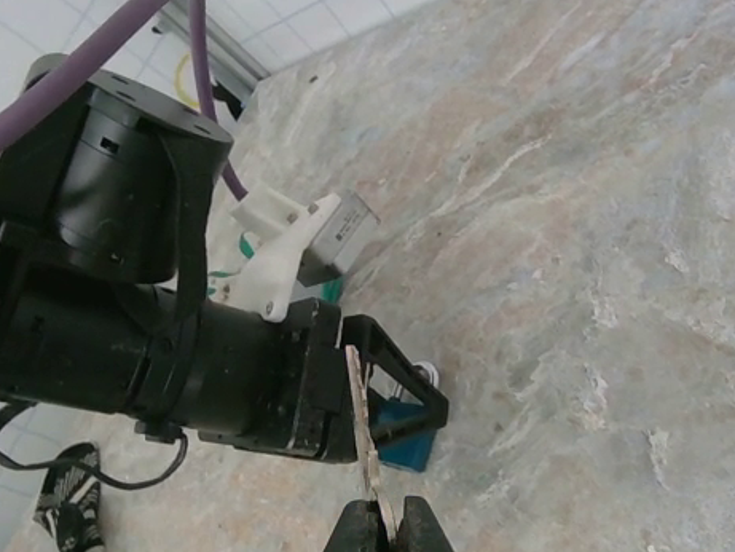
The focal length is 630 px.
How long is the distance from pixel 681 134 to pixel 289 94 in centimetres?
50.4

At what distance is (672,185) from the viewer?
31.5 cm

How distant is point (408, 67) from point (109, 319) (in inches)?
16.61

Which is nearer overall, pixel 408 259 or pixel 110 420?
pixel 408 259

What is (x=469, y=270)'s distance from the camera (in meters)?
0.38

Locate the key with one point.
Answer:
(410, 449)

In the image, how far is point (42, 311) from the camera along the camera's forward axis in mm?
213

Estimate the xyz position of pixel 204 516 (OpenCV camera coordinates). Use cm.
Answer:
(-11.5, 17.0, 43.3)

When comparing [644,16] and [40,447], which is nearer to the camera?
[644,16]

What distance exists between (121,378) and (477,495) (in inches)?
6.80

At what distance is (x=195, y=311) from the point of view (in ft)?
0.79

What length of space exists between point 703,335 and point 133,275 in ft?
0.76

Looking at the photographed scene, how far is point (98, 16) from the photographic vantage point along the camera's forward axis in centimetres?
75.8

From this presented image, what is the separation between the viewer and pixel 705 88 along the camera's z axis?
0.33 meters

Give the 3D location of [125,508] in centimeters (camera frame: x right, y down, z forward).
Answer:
(-20.3, 19.4, 51.2)

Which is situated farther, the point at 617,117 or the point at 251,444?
the point at 617,117

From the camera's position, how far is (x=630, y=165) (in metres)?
0.34

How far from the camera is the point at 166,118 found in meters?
0.20
